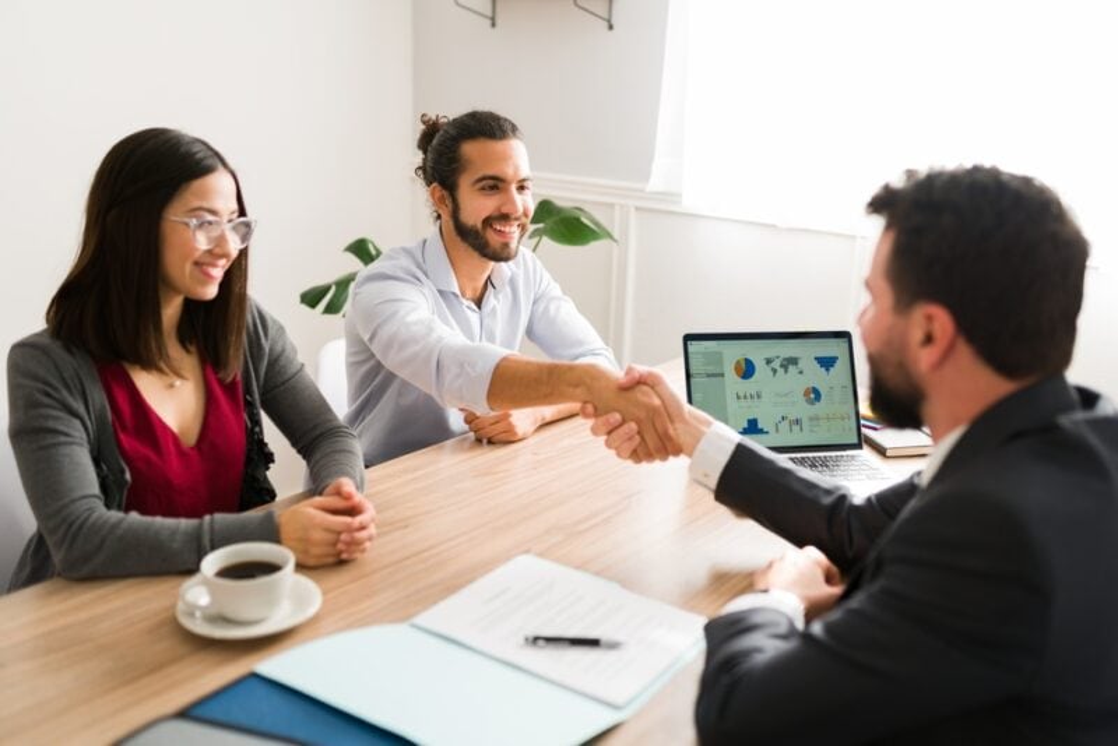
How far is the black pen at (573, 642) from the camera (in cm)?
110.8
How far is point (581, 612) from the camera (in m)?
1.158
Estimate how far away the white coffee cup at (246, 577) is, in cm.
113.0
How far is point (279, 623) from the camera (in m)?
1.124
